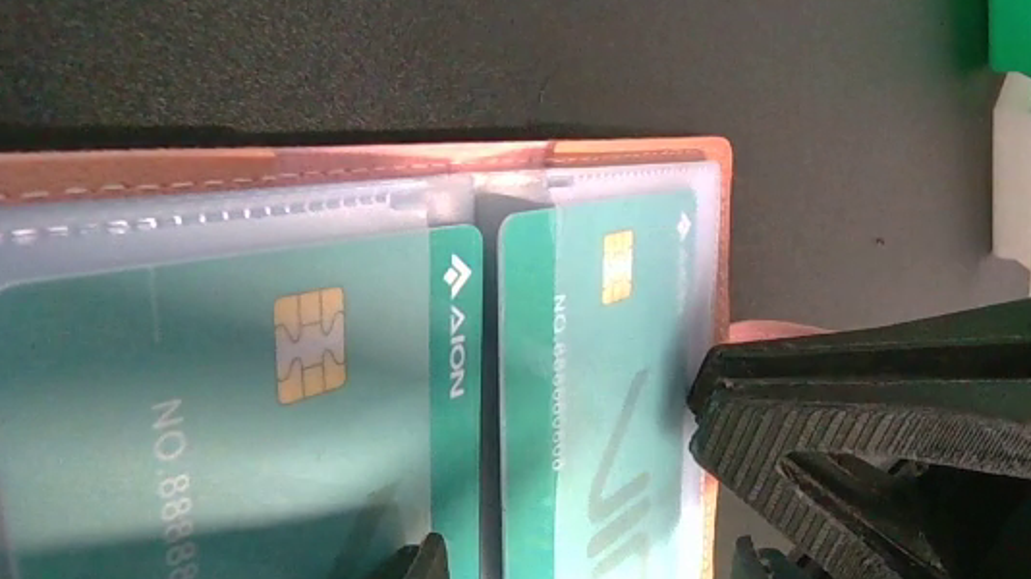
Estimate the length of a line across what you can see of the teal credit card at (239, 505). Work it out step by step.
Real size ~ 5.2 cm
Opposite edges: (8, 537), (477, 474)
Size in the image = sqrt((477 - 8)**2 + (537 - 474)**2) = 473 px
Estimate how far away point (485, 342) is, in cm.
9.9
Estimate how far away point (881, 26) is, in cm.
21.8
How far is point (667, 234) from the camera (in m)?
0.128
